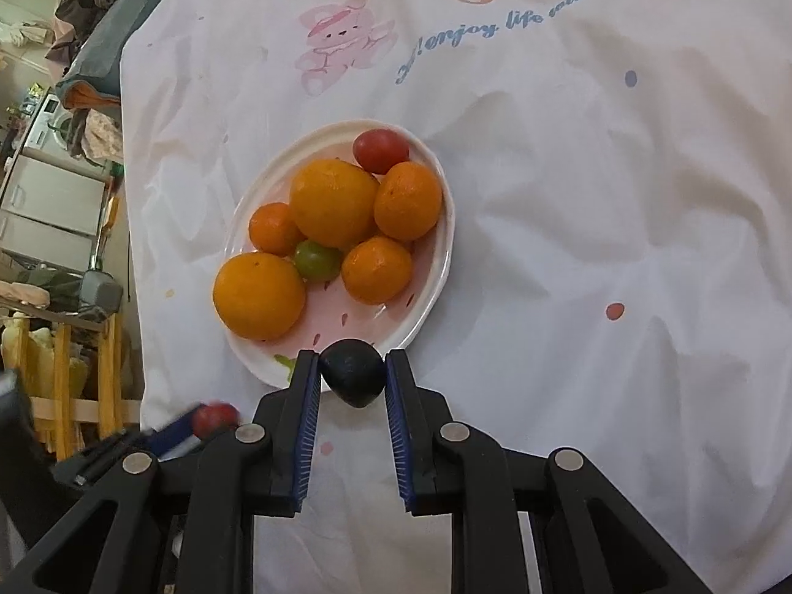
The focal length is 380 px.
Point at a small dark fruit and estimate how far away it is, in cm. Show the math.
Location: (354, 373)
Opposite edges: (329, 345), (379, 395)
Apparent span = √((379 - 329)² + (395 - 345)²) = 71 px
Actual span ≈ 2.3 cm
Depth = focal length × actual span / apparent span = 380 × 2.3 / 71 = 12.3 cm
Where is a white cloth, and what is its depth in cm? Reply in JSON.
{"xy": [613, 165], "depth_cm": 16.4}
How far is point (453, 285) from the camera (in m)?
0.203
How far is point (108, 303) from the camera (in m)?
1.645
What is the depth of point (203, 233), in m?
0.354
